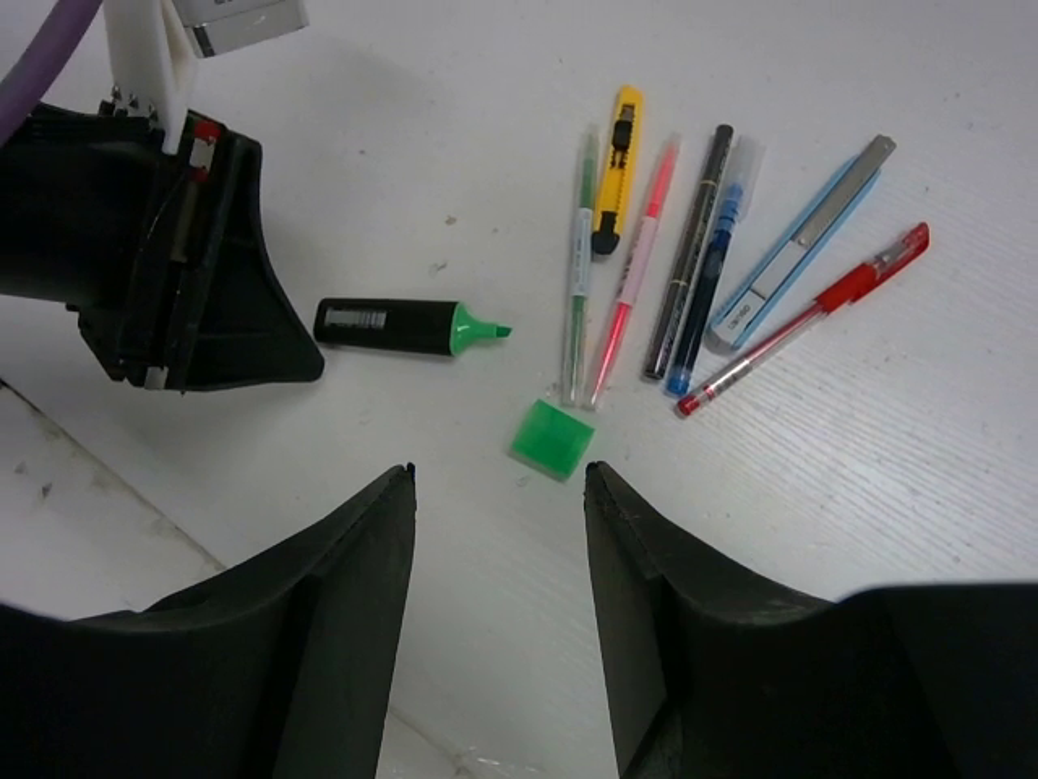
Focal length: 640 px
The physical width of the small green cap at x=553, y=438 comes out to 0.032 metres.
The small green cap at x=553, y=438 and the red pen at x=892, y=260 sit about 0.183 metres from each other.
